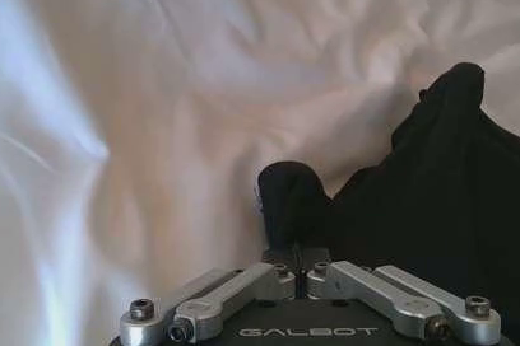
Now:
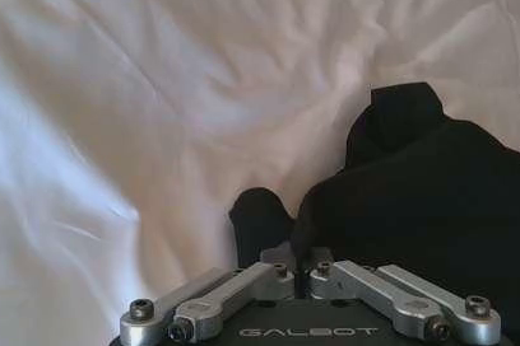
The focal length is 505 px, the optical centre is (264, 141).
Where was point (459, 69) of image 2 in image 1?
[493, 98]
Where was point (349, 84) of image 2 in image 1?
[380, 79]
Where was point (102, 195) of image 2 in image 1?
[71, 117]
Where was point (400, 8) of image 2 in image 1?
[445, 20]
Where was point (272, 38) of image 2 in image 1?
[308, 7]
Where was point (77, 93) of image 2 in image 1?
out of view
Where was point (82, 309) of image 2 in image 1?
[4, 247]
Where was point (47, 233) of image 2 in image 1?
out of view
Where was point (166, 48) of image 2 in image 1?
out of view
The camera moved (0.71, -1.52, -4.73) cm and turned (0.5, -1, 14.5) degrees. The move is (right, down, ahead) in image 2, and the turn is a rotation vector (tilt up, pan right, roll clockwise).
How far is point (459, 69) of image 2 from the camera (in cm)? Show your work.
Match in image 1: (493, 98)
Lens distortion: small
Corrected for the turn = (493, 98) rotated by (-0.5, 1, -14.5) degrees = (486, 45)
Shift in x = 486 − 459 = 27 px
Pixels from centre = 486 − 264 = 222 px
Depth = (focal length × move right − pixels from centre × move ahead) ÷ shift = (505 × 0.71 − 222 × (-4.73)) ÷ 27 = (358.55 − (-1050.06)) ÷ 27 = 1408.61 ÷ 27 = 52.2 cm
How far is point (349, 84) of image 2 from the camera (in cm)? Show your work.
Match in image 1: (380, 79)
Lens distortion: small
Corrected for the turn = (380, 79) rotated by (-0.5, 1, -14.5) degrees = (370, 55)
Shift in y = 55 − 84 = -29 px
Pixels from centre = 55 − 141 = -86 px
Depth = (focal length × move down − pixels from centre × move ahead) ÷ shift = (505 × (-1.52) − (-86) × (-4.73)) ÷ (-29) = (-767.6 − 406.78) ÷ (-29) = -1174.38 ÷ (-29) = 40.5 cm
